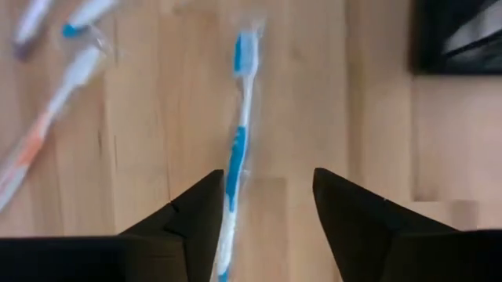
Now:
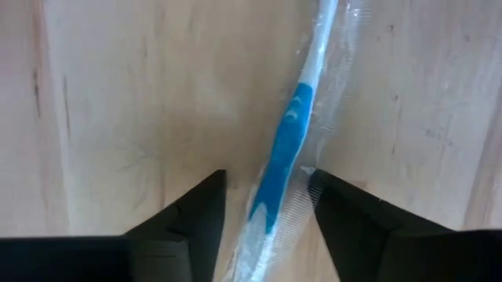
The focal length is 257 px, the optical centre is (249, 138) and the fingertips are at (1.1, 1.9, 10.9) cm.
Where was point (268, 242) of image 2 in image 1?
[232, 216]
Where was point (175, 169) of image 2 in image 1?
[175, 180]
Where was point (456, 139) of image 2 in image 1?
[324, 143]
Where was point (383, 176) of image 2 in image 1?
[293, 171]
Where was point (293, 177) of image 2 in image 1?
[241, 176]
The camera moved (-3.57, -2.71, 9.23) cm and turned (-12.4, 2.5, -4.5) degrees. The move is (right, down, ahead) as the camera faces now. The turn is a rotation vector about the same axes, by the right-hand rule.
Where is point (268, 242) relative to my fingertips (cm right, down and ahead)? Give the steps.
Same point in image 1: (232, 216)
Lens distortion: small
Without the rotation = (232, 216) rotated by (12.4, -2.5, 4.5) degrees = (218, 156)
Parallax in y = 156 − 242 = -86 px
Pixels from centre = 156 − 138 = 18 px
Depth = (focal length × move down − pixels from centre × move ahead) / parallax = (257 × (-2.71) − 18 × 9.23) / (-86) = (-696.47 − 166.14) / (-86) = -862.61 / (-86) = 10.0 cm
Right of the camera = (x − centre x) × depth / focal length = (268 − 249) × 10.0 / 257 = 0.7 cm
Down from the camera = (y − centre y) × depth / focal length = (242 − 138) × 10.0 / 257 = 4.0 cm
Offset = (right, down, depth) − fingertips = (0.7, 4.0, 10.0) − (1.1, 1.9, 10.9) = (-0.4, 2.1, -0.9) cm
Between the fingers? maybe
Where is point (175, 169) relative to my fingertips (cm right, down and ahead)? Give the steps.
Same point in image 1: (175, 180)
Lens distortion: small
Without the rotation = (175, 180) rotated by (12.4, -2.5, 4.5) degrees = (163, 118)
Parallax in y = 118 − 169 = -51 px
Pixels from centre = 118 − 138 = -20 px
Depth = (focal length × move down − pixels from centre × move ahead) / parallax = (257 × (-2.71) − (-20) × 9.23) / (-51) = (-696.47 − (-184.6)) / (-51) = -511.87 / (-51) = 10.0 cm
Right of the camera = (x − centre x) × depth / focal length = (175 − 249) × 10.0 / 257 = -2.9 cm
Down from the camera = (y − centre y) × depth / focal length = (169 − 138) × 10.0 / 257 = 1.2 cm
Offset = (right, down, depth) − fingertips = (-2.9, 1.2, 10.0) − (1.1, 1.9, 10.9) = (-4.0, -0.7, -0.9) cm
Between the fingers? maybe
